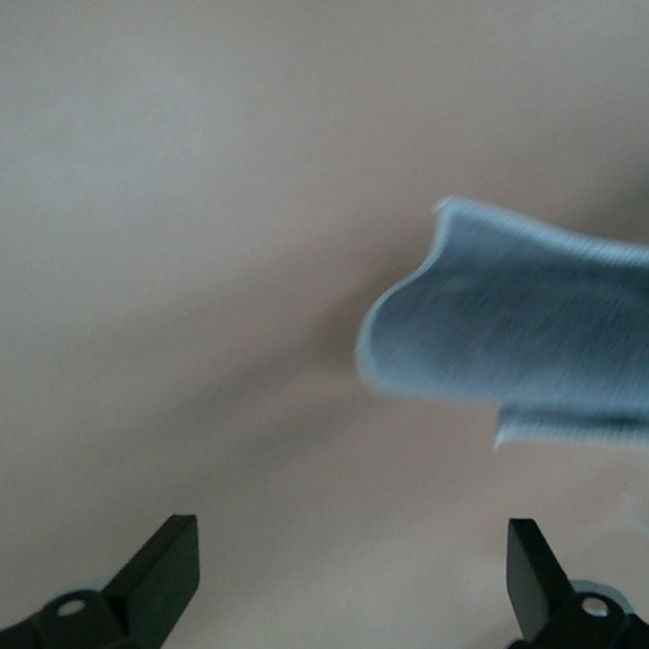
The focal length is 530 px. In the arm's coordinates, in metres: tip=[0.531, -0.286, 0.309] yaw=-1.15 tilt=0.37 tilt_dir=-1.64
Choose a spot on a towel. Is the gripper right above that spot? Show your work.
Towel: pixel (602, 340)
Spot straight below the gripper: (255, 316)
Error right in the picture ≈ 0.177 m
Error up in the picture ≈ 0.016 m, after correcting for the viewing angle (in raw pixels, the point is below the landing spot)
Picture right, in the arm's axes = (cos(yaw), sin(yaw)) = (cos(-1.15), sin(-1.15)) = (0.408, -0.913)
Picture up, in the arm's axes = (-sin(yaw), cos(yaw)) = (0.913, 0.408)
Move = error right × picture right + error up × picture up = 0.177 × (0.408, -0.913) + 0.016 × (0.913, 0.408) = (0.087, -0.155) m
New position = tip + move = (0.531, -0.286) + (0.087, -0.155) = (0.618, -0.441) m
Distance to move = √(0.087² + (-0.155)²) = 0.178 m
Lined up (within 0.02 m)? 0.178 ≥ 0.02, so no
